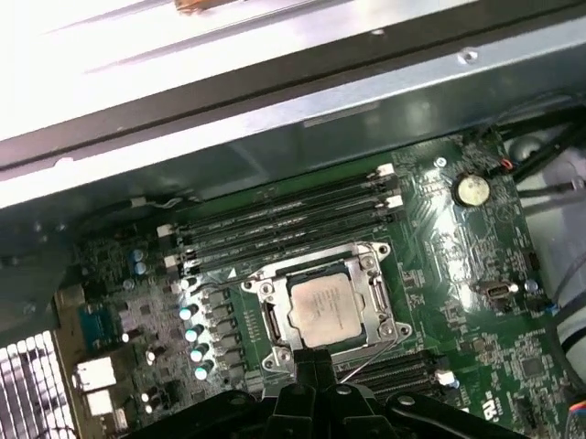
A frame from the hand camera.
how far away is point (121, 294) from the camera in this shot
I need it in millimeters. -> 253
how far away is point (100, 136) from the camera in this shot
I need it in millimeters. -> 100
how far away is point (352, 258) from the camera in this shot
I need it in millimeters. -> 238
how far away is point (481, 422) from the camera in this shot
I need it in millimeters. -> 96
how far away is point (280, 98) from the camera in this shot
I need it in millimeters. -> 98
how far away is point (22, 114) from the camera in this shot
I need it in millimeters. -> 281
